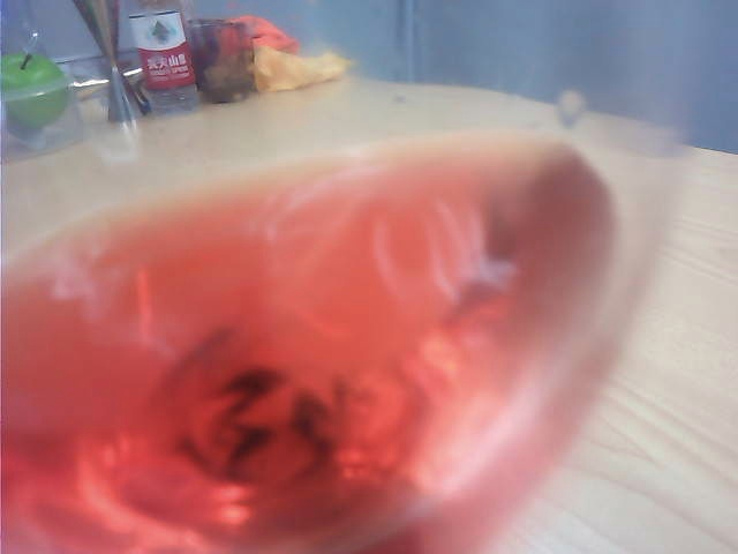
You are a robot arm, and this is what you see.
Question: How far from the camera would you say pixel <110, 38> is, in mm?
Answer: Approx. 628 mm.

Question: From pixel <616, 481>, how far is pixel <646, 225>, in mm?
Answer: Approx. 266 mm.

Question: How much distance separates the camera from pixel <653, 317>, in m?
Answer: Approx. 0.292 m.

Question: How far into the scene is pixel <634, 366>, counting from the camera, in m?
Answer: Approx. 0.256 m.

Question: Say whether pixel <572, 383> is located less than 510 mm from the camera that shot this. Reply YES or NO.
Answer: YES.

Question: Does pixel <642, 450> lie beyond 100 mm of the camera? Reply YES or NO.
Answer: YES.

